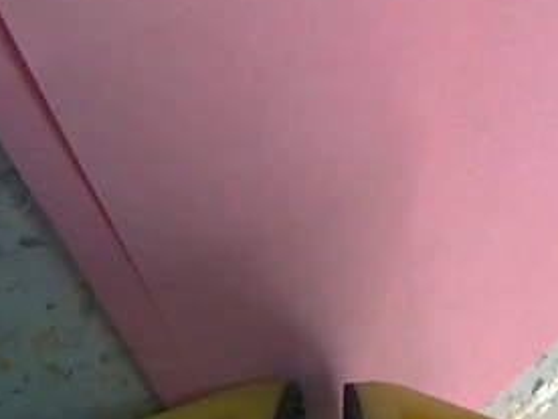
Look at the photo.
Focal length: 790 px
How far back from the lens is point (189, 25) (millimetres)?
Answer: About 78 millimetres.
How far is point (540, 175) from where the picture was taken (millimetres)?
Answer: It's roughly 105 millimetres from the lens.
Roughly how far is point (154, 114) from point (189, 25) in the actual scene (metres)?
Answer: They're about 0.010 metres apart.
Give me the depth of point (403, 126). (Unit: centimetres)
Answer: It's roughly 9.3 centimetres from the lens.
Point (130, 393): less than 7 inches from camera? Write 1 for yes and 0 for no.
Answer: 1
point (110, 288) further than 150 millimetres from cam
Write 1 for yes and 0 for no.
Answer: 0
